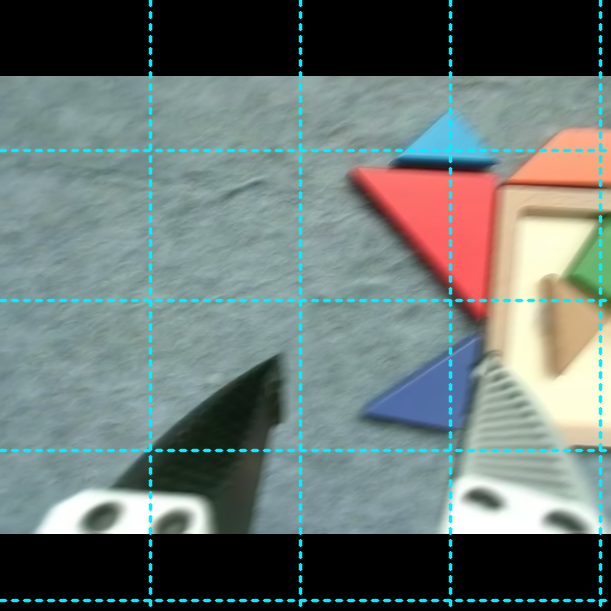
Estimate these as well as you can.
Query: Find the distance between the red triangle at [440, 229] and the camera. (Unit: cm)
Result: The z-distance from the camera to the red triangle at [440, 229] is 20.5 cm.
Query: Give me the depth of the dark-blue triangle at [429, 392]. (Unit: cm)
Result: Looking through the camera, the dark-blue triangle at [429, 392] is about 20.8 cm away.
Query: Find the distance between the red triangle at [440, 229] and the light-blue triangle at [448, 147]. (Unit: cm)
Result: Measured point to point, the red triangle at [440, 229] and the light-blue triangle at [448, 147] are 3.8 cm apart.
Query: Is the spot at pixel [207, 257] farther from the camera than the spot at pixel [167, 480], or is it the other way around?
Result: Out of the spot at pixel [207, 257] and the spot at pixel [167, 480], the one further from the camera is the spot at pixel [207, 257].
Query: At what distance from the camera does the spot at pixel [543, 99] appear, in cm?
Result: The z-distance from the camera to the spot at pixel [543, 99] is 21.1 cm.
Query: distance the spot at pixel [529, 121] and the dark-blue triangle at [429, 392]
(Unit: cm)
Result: Between the spot at pixel [529, 121] and the dark-blue triangle at [429, 392], the distance is 14.1 cm.
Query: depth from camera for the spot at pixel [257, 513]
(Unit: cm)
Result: The spot at pixel [257, 513] has a depth from the camera of 22.3 cm.
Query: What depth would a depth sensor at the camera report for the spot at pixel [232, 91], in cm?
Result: The spot at pixel [232, 91] lies at roughly 21.4 cm from the camera.
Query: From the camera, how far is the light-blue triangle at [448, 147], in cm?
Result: From where the picture was taken, the light-blue triangle at [448, 147] is about 20.3 cm away.
